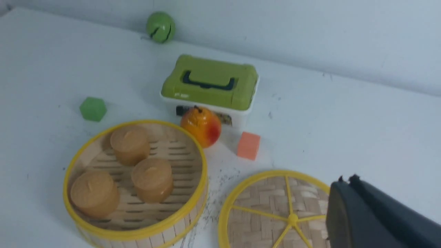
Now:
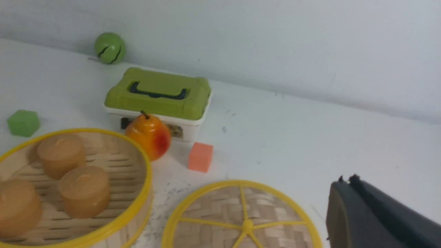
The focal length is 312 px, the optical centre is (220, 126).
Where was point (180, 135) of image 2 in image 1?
[229, 123]
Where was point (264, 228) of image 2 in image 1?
[308, 221]
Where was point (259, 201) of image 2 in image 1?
[303, 193]
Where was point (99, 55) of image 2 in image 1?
[151, 36]
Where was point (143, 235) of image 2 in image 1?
[202, 217]
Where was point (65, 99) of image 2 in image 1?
[124, 82]
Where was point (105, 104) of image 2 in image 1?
[162, 94]
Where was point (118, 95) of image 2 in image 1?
[173, 86]
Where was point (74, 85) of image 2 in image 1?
[131, 67]
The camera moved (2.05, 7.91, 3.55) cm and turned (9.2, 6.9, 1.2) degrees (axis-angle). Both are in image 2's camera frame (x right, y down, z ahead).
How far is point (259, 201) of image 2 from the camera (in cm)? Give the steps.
Match in image 1: (303, 193)
Lens distortion: small
Without the rotation = (303, 193) rotated by (-9.2, -6.9, -1.2) degrees = (269, 244)
Disparity in y = 244 - 201 = 43 px
Pixels from centre = 244 - 126 = 118 px
Depth = (focal length · move down - pixels from centre · move ahead) / disparity = (312 · 7.91 - 118 · 3.55) / 43 = (2467.92 - 418.9) / 43 = 2049.02 / 43 = 47.7 cm
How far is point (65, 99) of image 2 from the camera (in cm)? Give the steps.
Match in image 1: (124, 82)
Lens distortion: small
Without the rotation = (124, 82) rotated by (-9.2, -6.9, -1.2) degrees = (82, 134)
Disparity in y = 134 - 99 = 35 px
Pixels from centre = 134 - 126 = 8 px
Depth = (focal length · move down - pixels from centre · move ahead) / disparity = (312 · 7.91 - 8 · 3.55) / 35 = (2467.92 - 28.4) / 35 = 2439.52 / 35 = 69.7 cm
